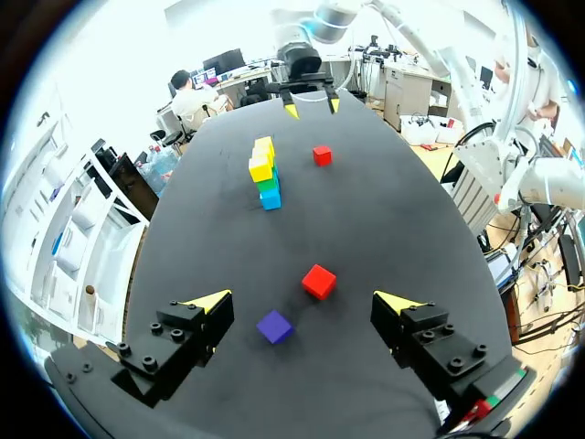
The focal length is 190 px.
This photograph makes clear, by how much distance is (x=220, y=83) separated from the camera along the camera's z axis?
6.098ft

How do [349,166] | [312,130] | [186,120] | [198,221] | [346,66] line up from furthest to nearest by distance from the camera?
1. [346,66]
2. [186,120]
3. [312,130]
4. [349,166]
5. [198,221]

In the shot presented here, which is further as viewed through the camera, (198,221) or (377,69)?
(377,69)

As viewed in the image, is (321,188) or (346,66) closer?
(321,188)

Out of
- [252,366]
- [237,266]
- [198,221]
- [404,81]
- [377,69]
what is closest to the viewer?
[252,366]

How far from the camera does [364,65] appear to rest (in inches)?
76.07

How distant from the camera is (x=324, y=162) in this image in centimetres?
39.1

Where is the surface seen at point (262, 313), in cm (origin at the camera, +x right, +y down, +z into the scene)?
(-5.2, 12.0, 23.6)

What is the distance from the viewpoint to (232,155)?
1.577 ft

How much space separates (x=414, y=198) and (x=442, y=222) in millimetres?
70

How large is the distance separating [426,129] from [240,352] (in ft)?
7.388

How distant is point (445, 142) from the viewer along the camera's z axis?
1650mm

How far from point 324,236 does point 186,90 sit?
2.155m

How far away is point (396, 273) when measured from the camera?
23.8 cm

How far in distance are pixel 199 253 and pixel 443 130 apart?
7.998 feet

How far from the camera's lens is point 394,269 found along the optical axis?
0.243 meters

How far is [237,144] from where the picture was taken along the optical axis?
0.522 m

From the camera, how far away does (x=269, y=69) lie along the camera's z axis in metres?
1.841

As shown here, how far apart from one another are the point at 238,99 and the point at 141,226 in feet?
7.141

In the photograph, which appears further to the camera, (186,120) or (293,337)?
(186,120)

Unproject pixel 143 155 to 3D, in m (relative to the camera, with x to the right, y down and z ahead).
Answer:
(-1.930, -0.845, 1.656)

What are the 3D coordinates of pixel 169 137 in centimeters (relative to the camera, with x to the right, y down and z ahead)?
(-168.5, -110.3, 185.4)

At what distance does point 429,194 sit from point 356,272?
0.219 metres
